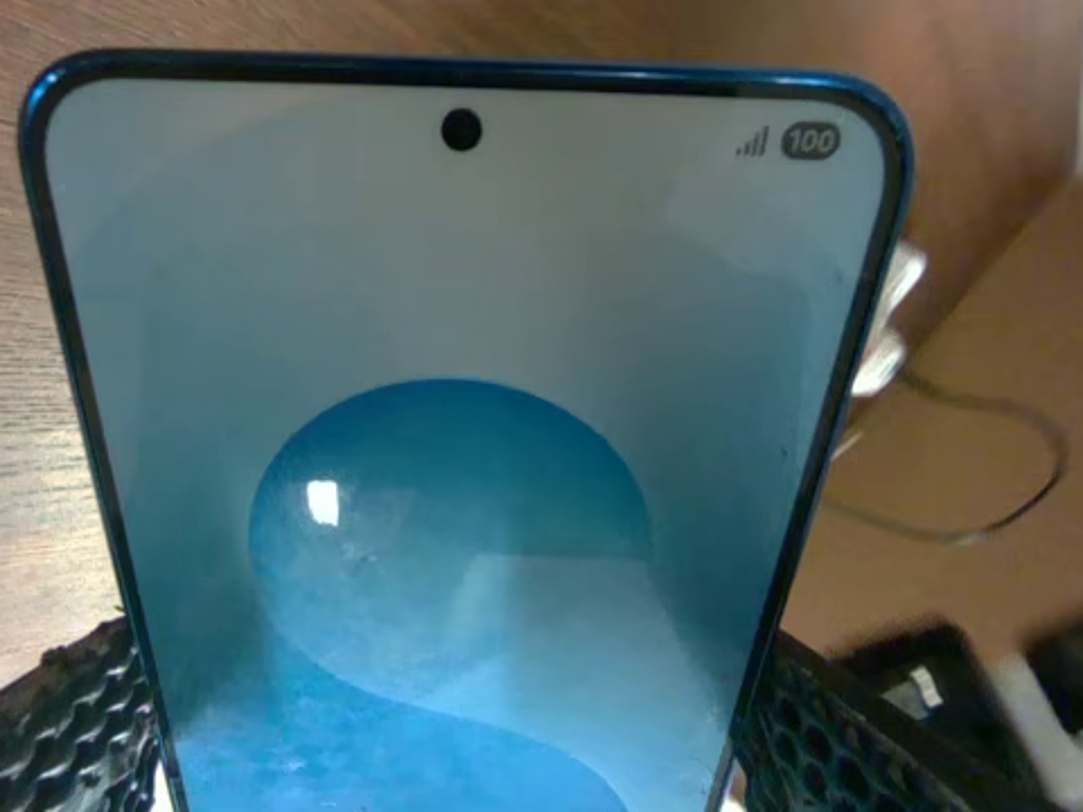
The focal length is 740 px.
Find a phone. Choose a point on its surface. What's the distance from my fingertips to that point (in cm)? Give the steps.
Where the fingertips would meet: pixel (458, 667), depth ~ 9.5 cm
Phone: pixel (465, 294), depth ~ 6.1 cm
Forward = object depth - fingertip depth = 6.1 - 9.5 = -3.4 cm
Right of the fingertips ~ 0.1 cm
Down from the fingertips ~ -4.3 cm
Total distance = sqrt(forward**2 + right**2 + down**2) = sqrt((-3.4)**2 + 0.1**2 + (-4.3)**2) = 5.5 cm
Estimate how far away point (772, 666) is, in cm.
8.4
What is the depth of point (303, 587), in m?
0.078
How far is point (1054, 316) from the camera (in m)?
0.803
